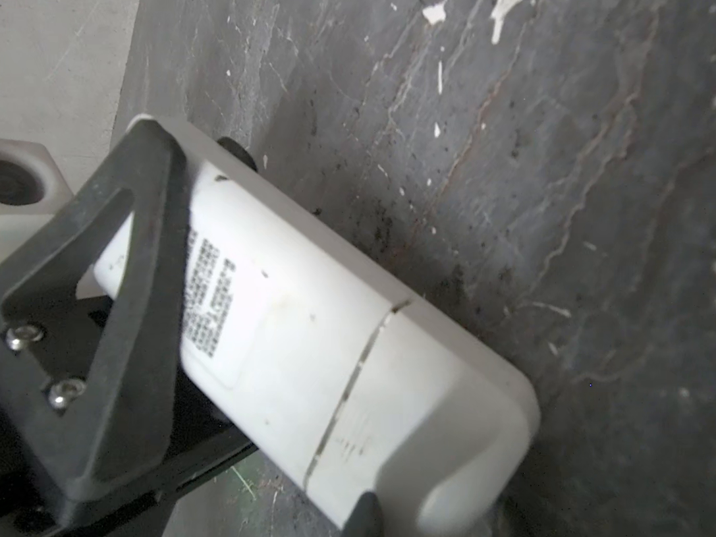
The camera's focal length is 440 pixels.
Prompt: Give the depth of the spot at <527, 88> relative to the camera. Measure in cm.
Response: approximately 9.2 cm

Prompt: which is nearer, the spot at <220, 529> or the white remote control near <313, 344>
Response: the white remote control near <313, 344>

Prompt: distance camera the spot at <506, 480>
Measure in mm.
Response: approximately 87 mm

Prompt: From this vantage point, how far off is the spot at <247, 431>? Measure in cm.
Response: approximately 11.8 cm

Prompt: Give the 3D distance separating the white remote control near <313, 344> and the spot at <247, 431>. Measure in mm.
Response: approximately 32 mm

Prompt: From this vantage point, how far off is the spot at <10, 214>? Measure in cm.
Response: approximately 17.8 cm

